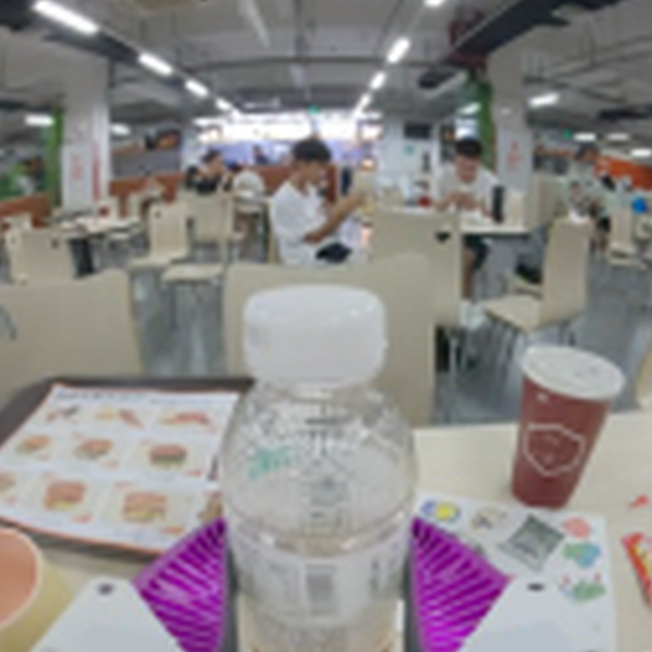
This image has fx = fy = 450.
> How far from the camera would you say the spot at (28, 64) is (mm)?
Approx. 5001 millimetres
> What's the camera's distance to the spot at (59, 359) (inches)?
Approx. 27.7 inches
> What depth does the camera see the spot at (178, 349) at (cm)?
Approx. 290.8 centimetres
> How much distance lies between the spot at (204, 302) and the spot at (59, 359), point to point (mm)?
Approx. 3268 millimetres
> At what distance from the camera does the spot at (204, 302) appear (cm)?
Approx. 390.5 centimetres
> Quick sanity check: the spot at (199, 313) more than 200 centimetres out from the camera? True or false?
True
